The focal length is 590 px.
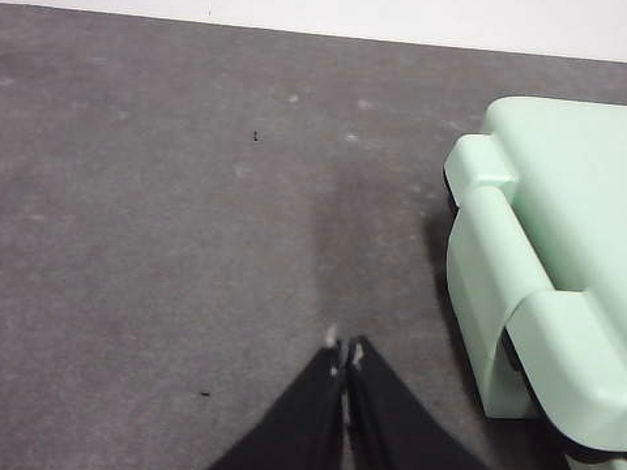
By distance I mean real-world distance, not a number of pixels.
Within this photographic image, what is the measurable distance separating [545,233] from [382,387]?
0.555ft

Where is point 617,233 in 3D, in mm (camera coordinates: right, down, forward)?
(117, -1, 224)

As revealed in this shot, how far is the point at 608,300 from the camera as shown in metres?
0.197

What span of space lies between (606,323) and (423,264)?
15.1 centimetres

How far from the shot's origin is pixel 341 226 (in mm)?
363

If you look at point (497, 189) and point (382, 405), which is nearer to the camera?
point (382, 405)

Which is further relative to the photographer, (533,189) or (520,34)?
(520,34)

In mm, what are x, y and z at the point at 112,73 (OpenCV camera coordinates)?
(-173, -140, 523)

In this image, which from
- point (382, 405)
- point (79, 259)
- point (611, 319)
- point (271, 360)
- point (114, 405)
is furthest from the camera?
point (79, 259)

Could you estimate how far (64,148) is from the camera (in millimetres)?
409

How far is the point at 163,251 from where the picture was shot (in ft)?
1.074

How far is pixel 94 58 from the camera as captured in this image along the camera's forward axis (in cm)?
54.9

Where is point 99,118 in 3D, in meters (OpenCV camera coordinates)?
(-0.159, -0.087, 0.451)

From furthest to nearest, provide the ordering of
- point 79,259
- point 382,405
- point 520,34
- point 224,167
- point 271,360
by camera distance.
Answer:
point 520,34 > point 224,167 > point 79,259 > point 271,360 > point 382,405

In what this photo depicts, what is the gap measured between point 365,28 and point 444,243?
1.319 ft

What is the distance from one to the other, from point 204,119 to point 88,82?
11.4 cm

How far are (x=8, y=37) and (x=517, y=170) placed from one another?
51.0cm

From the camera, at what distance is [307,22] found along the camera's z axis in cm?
67.0

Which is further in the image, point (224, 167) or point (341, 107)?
point (341, 107)

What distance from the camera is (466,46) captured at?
0.692m

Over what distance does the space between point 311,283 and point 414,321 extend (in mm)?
58

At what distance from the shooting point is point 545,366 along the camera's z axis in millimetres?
188

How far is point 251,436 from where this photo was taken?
0.084m
